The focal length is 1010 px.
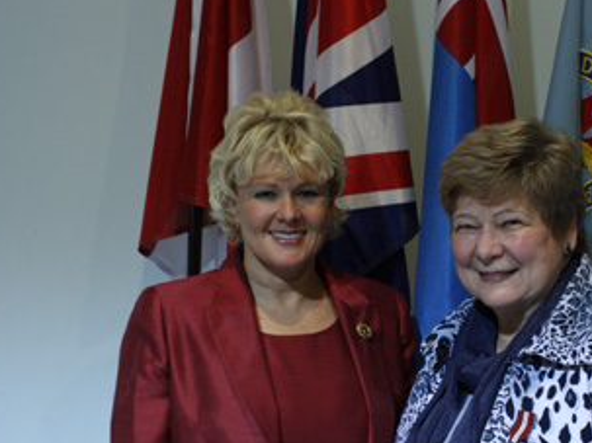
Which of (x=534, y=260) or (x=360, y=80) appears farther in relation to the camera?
(x=360, y=80)

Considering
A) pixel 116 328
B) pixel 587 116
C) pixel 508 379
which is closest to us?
pixel 508 379

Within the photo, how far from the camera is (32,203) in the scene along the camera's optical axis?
2.83m

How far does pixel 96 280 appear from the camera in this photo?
110 inches

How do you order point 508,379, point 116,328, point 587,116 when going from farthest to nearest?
point 116,328 > point 587,116 > point 508,379

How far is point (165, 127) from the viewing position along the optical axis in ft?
7.95

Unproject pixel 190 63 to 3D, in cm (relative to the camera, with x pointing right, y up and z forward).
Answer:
(-24, 37, 243)

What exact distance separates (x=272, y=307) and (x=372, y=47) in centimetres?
71

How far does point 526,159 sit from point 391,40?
1.01m

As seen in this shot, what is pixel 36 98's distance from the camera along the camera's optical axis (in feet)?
9.29

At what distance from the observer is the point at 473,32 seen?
227 centimetres

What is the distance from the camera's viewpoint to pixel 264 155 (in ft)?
5.86

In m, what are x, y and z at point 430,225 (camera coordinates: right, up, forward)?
(0.30, -0.01, 2.23)

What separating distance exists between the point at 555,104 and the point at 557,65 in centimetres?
9

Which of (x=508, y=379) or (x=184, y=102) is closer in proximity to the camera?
(x=508, y=379)

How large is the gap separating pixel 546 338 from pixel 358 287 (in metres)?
0.55

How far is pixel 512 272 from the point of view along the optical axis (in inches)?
59.6

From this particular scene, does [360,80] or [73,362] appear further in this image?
[73,362]

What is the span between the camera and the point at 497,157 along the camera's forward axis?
4.91 ft

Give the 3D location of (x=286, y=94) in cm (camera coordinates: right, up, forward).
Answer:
(-2, 23, 188)

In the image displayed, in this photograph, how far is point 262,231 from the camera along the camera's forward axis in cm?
180

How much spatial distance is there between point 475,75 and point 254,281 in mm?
765

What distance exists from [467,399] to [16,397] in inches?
64.4
